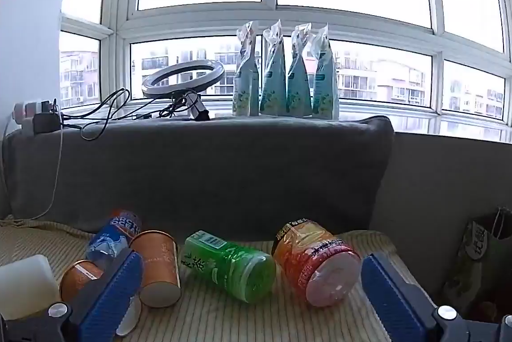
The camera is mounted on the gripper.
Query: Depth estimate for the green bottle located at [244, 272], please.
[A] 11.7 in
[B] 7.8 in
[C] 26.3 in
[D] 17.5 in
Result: [A]
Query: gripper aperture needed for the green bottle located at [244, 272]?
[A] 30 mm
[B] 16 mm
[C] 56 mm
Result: [C]
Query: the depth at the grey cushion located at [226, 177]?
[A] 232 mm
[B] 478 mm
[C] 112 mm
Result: [B]
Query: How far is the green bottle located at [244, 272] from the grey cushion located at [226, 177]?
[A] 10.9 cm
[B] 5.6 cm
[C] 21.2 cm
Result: [C]
